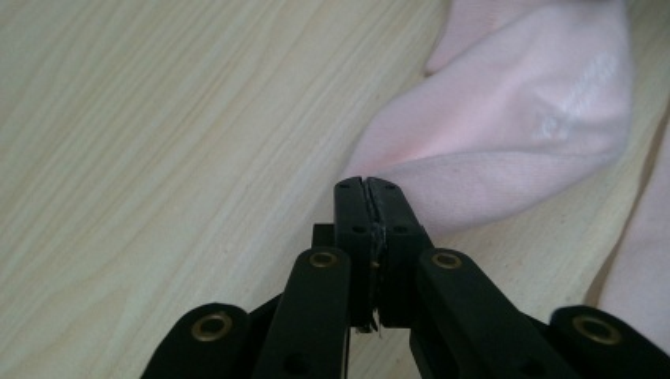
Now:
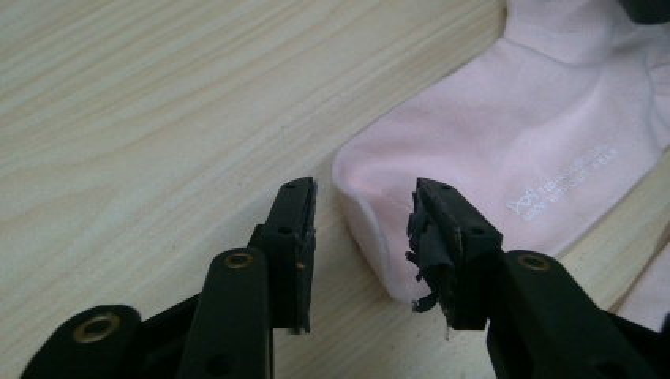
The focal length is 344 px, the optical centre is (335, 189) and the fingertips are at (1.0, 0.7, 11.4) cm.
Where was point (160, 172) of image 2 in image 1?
[158, 262]
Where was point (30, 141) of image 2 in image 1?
[51, 268]
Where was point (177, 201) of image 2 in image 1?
[178, 283]
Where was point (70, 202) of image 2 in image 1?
[96, 311]
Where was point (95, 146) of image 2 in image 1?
[101, 256]
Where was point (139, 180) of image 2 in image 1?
[143, 274]
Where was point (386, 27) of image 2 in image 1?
[313, 56]
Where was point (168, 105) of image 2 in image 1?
[147, 199]
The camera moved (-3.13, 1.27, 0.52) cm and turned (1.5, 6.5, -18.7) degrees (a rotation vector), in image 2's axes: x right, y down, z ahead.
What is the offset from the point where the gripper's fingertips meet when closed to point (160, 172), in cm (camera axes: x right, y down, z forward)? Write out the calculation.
Same point in image 1: (158, 262)
Lens distortion: small
Without the rotation = (158, 262) rotated by (-1.5, -6.5, 18.7) degrees = (88, 205)
Shift in x = 88 - 160 = -72 px
Pixels from centre = 88 - 335 = -247 px
Depth = (focal length · move right - pixels from centre · move ahead) / shift = (344 · (-3.13) - (-247) · 0.52) / (-72) = (-1076.72 - (-128.44)) / (-72) = -948.28 / (-72) = 13.2 cm
Right of the camera = (x - centre x) · depth / focal length = (160 - 335) · 13.2 / 344 = -6.7 cm
Down from the camera = (y - centre y) · depth / focal length = (172 - 189) · 13.2 / 344 = -0.7 cm
Offset = (right, down, depth) - fingertips = (-6.7, -0.7, 13.2) - (1.0, 0.7, 11.4) = (-7.7, -1.4, 1.8) cm
Between the fingers? no
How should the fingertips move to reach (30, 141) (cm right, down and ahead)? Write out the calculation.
Same point in image 1: (51, 268)
Lens distortion: small
Without the rotation = (51, 268) rotated by (-1.5, -6.5, 18.7) degrees = (-36, 173)
Shift in x = -36 - 30 = -66 px
Pixels from centre = -36 - 335 = -371 px
Depth = (focal length · move right - pixels from centre · move ahead) / shift = (344 · (-3.13) - (-371) · 0.52) / (-66) = (-1076.72 - (-192.92)) / (-66) = -883.8 / (-66) = 13.4 cm
Right of the camera = (x - centre x) · depth / focal length = (30 - 335) · 13.4 / 344 = -11.9 cm
Down from the camera = (y - centre y) · depth / focal length = (141 - 189) · 13.4 / 344 = -1.9 cm
Offset = (right, down, depth) - fingertips = (-11.9, -1.9, 13.4) - (1.0, 0.7, 11.4) = (-12.9, -2.6, 2.0) cm
Between the fingers? no
